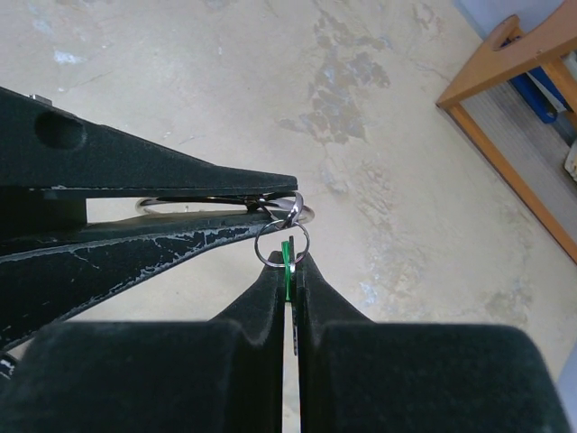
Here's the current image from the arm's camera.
distance from camera to the spot at x=393, y=236 ... 0.470 m
3D distance between the spot at x=23, y=15 and the spot at x=544, y=319 ... 0.779 m
the spot at x=174, y=93 z-depth ... 0.395 m
